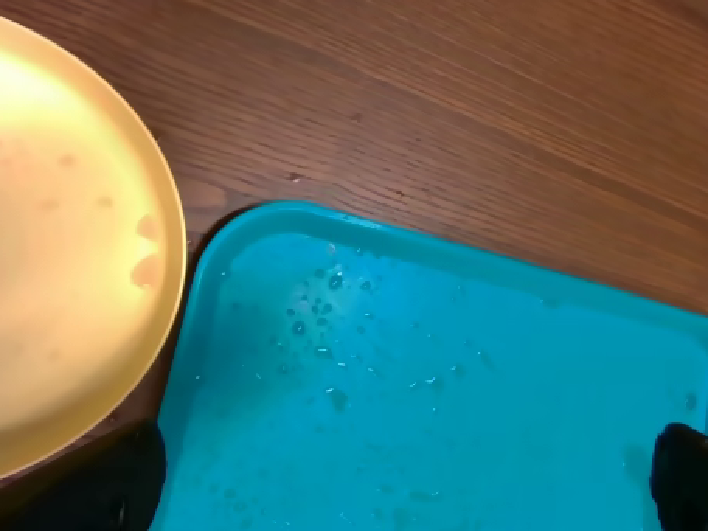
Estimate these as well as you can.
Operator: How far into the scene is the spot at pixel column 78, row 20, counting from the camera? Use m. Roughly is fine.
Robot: 0.25
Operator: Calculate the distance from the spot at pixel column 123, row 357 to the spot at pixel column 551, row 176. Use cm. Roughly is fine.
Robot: 27
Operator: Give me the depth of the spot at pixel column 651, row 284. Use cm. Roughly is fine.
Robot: 36
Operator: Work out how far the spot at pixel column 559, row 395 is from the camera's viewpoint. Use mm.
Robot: 328
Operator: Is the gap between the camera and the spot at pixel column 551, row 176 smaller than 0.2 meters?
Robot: no
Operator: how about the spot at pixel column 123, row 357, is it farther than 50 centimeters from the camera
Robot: no
